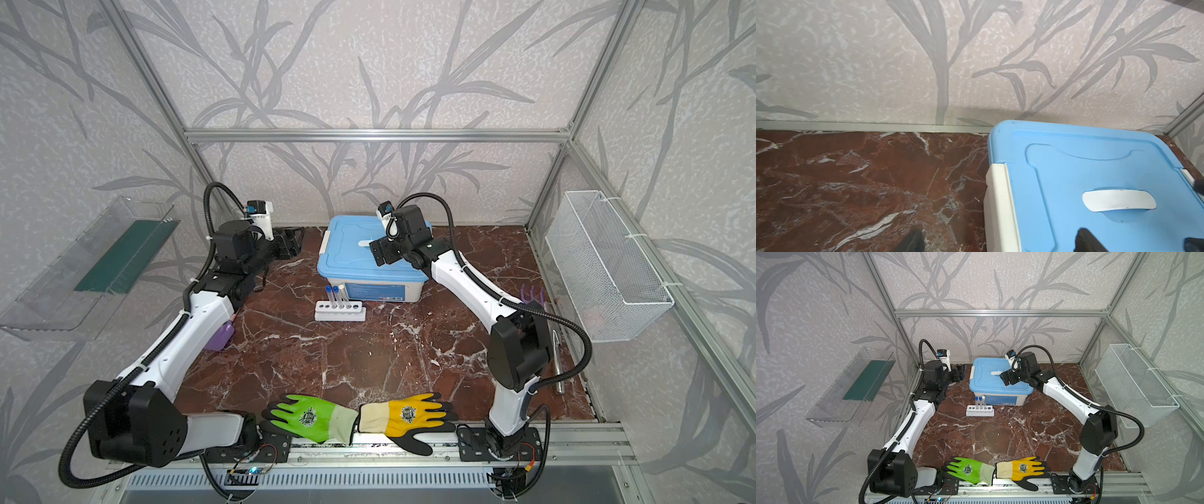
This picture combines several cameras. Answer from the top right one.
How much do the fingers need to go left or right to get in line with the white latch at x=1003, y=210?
0.6 cm to the right
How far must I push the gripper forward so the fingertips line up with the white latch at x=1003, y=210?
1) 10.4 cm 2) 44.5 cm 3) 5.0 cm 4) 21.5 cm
1
